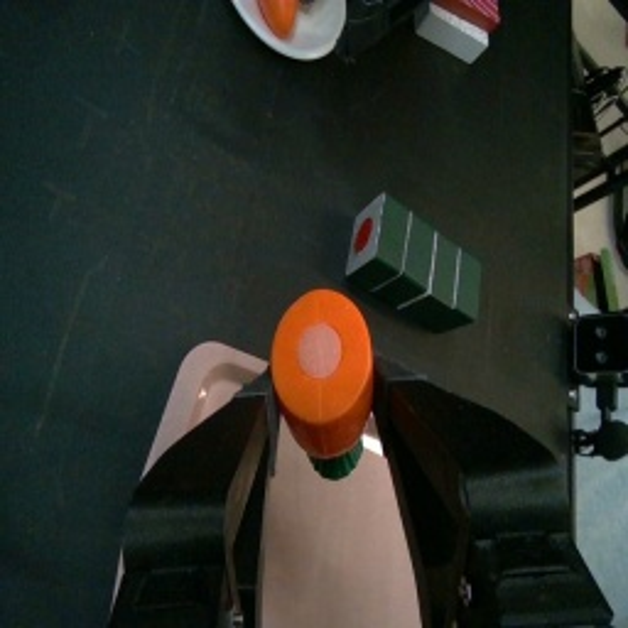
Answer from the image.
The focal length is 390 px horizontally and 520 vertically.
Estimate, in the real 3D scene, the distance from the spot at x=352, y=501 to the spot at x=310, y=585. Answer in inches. 1.8 inches
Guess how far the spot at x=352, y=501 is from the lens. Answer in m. 0.251 meters
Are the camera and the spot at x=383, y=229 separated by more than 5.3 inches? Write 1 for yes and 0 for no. 1
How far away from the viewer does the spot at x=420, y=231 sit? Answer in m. 0.263 meters
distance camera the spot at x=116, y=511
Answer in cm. 19.6 centimeters
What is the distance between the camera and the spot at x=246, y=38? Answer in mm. 276 millimeters
